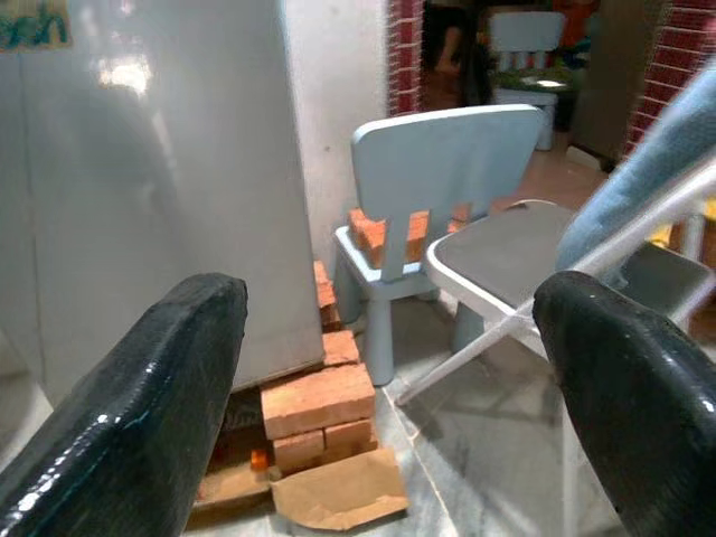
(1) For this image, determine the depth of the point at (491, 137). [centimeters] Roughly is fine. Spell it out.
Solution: eighty-two centimetres
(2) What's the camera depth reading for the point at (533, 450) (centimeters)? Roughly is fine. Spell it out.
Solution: ninety-two centimetres
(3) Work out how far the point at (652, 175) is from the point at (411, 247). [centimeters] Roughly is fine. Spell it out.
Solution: forty-nine centimetres
